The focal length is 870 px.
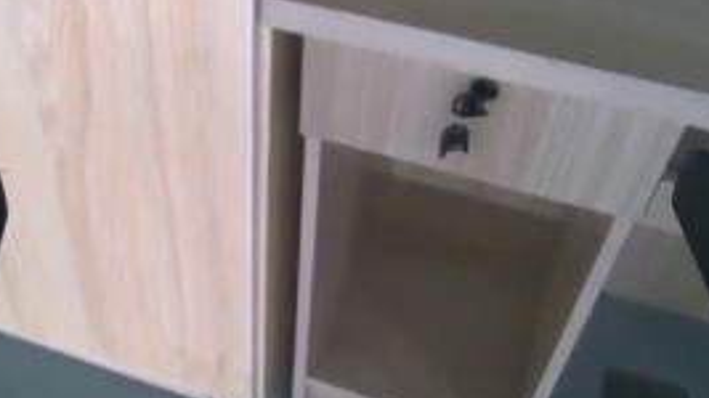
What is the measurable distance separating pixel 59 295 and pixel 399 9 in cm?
48.3

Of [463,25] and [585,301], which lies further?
[585,301]

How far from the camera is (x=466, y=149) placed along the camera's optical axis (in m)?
0.589

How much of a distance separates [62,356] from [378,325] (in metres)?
0.365

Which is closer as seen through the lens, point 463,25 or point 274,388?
point 463,25

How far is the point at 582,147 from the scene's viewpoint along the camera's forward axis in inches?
23.10

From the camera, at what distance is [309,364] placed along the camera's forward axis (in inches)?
34.57

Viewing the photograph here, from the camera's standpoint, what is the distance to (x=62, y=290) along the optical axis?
84.2 cm

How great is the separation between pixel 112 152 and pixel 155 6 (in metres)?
0.153

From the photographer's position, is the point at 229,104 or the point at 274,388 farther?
the point at 274,388

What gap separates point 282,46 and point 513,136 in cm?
16.6

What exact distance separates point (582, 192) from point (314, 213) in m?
0.210

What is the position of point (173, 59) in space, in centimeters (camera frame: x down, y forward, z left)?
(-9.7, 60.7, 12.8)

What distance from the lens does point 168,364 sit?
2.910 ft

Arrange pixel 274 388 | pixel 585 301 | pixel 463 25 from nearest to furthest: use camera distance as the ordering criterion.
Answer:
pixel 463 25
pixel 585 301
pixel 274 388

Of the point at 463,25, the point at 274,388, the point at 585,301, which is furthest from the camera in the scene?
the point at 274,388

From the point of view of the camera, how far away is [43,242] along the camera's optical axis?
0.792m

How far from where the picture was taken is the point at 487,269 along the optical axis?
1002 mm

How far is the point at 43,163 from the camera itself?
0.717 m

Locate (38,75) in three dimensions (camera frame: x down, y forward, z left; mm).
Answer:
(-94, 647, 242)

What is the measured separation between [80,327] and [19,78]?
0.322 metres

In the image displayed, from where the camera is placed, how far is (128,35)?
0.603 m

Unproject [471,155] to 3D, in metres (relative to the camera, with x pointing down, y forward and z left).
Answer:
(-0.029, 0.613, -0.077)
